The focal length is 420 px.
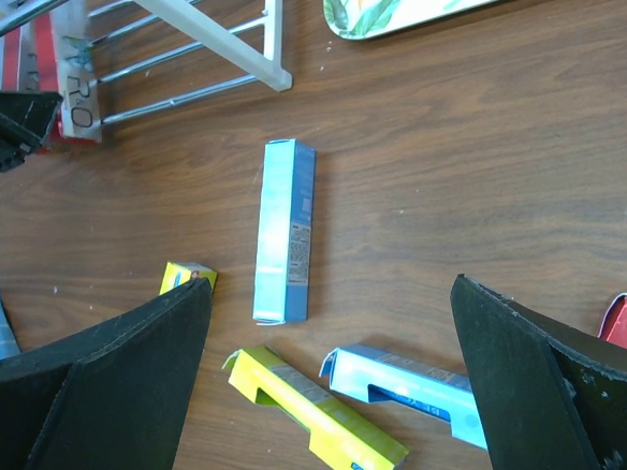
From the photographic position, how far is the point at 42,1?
30.7 cm

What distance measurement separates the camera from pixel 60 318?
585 millimetres

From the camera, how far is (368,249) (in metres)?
0.361

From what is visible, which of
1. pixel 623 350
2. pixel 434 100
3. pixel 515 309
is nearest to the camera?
pixel 623 350

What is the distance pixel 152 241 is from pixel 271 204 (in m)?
0.203

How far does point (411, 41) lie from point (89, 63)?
0.419 meters

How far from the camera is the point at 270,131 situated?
432 millimetres

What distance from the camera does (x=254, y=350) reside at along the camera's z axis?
384mm

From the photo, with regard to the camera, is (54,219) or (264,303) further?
(54,219)

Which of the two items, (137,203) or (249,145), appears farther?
(137,203)

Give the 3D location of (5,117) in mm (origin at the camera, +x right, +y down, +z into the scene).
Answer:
(-302, -116, 425)

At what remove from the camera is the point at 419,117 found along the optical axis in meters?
0.350

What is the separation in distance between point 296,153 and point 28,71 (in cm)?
44.2

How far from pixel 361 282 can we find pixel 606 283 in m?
0.179

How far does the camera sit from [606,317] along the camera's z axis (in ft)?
0.760

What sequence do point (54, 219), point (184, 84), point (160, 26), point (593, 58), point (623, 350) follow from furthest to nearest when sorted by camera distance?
point (54, 219), point (160, 26), point (184, 84), point (593, 58), point (623, 350)

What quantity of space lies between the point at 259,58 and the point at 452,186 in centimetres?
20.6

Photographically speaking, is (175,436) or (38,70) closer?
(175,436)

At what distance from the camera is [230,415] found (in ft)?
1.370

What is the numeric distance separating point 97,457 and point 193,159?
0.434 m

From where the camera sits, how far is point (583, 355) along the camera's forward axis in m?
0.075

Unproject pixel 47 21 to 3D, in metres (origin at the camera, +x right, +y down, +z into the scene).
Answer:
(-0.321, -0.258, 0.520)

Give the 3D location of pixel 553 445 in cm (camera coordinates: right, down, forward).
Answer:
(4.6, 4.1, 7.9)
